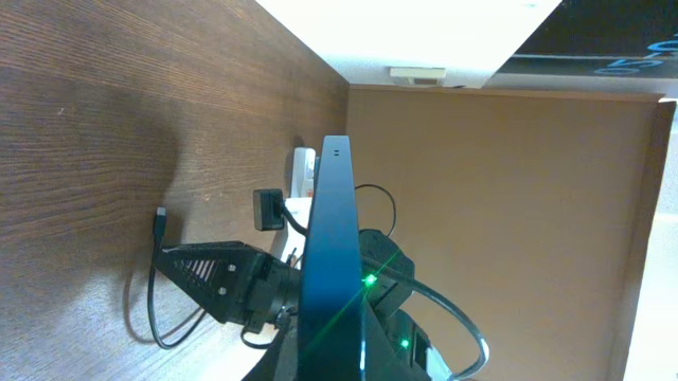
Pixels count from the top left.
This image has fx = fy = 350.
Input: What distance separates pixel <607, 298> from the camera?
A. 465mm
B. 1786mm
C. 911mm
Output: C
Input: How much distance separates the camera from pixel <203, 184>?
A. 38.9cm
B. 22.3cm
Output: A
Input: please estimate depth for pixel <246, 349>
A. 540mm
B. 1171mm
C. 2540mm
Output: A
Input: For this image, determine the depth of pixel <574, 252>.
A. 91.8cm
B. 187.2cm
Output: A
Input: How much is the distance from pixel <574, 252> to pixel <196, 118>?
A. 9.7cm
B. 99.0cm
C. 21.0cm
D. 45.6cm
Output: B
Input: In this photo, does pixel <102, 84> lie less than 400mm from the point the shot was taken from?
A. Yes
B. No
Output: A
